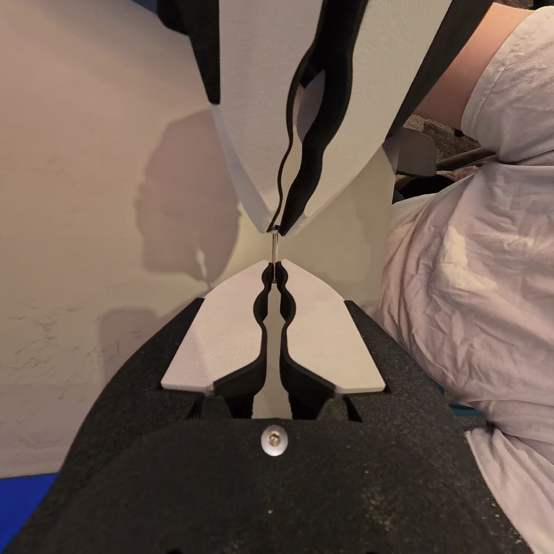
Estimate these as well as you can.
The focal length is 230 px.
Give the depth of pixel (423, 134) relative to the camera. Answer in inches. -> 20.1 inches
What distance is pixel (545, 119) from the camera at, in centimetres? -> 21.4 centimetres
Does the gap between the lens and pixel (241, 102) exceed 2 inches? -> Yes
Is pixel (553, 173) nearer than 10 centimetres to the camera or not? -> No
